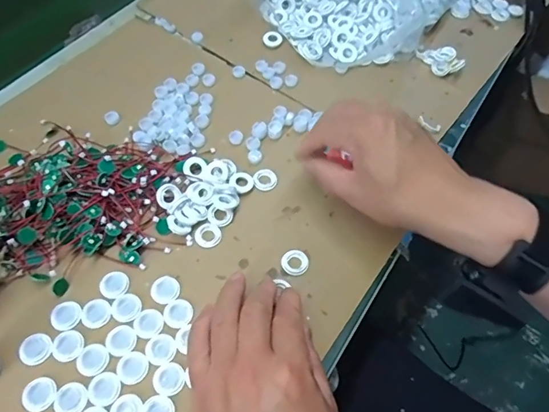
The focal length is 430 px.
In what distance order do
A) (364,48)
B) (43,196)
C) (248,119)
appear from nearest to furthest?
(43,196) → (248,119) → (364,48)

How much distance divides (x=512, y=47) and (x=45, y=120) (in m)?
0.563

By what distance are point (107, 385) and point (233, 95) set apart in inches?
12.12

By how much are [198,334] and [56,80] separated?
1.127ft

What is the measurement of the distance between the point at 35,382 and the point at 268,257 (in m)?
0.199

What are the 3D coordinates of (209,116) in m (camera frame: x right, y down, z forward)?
(-0.068, -0.095, 0.453)

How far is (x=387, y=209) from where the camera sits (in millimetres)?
327

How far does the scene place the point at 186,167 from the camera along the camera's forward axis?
1.346ft

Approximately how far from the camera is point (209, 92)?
470 millimetres

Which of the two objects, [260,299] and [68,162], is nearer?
[260,299]

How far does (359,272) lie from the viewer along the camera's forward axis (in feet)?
1.238

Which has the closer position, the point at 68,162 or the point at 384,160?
the point at 384,160

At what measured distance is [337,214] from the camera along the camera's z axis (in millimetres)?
404

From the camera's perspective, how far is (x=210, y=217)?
38.7 cm

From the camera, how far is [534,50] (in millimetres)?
1240

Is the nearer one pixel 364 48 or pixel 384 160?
pixel 384 160

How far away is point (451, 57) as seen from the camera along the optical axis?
493 millimetres

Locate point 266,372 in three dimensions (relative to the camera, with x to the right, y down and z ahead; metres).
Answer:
(-0.005, 0.103, 0.265)

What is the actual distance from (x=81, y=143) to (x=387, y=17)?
14.88 inches

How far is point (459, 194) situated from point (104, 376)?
29.4 centimetres

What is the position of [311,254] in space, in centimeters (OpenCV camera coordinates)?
(3.3, 4.3, 38.1)

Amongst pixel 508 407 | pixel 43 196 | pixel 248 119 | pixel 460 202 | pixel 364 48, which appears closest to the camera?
pixel 460 202

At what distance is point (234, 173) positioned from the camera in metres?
0.414
